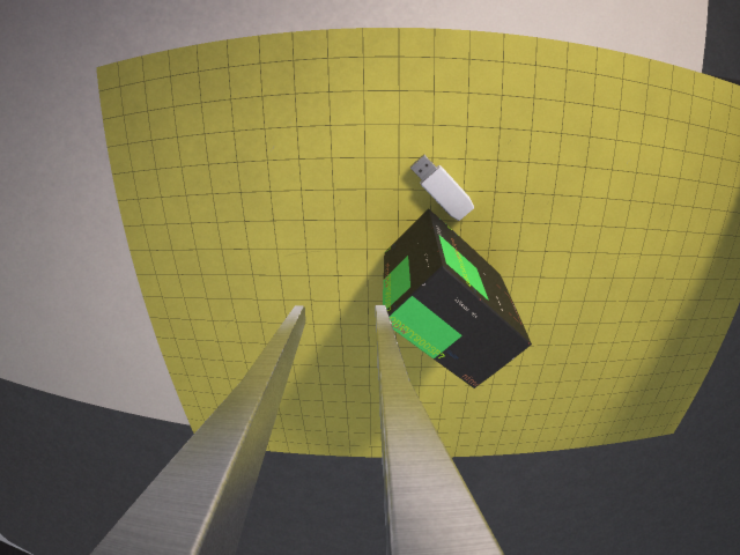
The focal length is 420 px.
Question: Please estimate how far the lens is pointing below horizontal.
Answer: Roughly 61°.

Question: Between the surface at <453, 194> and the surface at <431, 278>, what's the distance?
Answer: Roughly 8 cm.

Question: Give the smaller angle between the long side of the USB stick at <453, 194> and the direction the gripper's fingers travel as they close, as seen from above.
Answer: Roughly 46°.

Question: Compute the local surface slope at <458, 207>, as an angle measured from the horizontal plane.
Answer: Roughly 2°.

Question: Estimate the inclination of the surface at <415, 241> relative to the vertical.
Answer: Roughly 0°.

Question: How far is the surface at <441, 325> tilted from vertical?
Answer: Roughly 90°.

